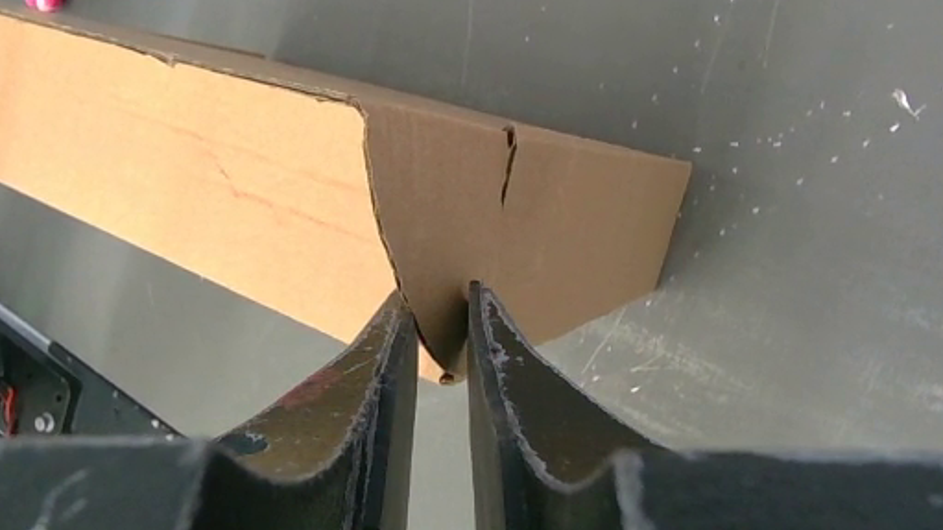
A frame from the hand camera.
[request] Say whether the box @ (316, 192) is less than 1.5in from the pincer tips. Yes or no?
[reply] No.
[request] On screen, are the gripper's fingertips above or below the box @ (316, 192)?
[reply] Below.
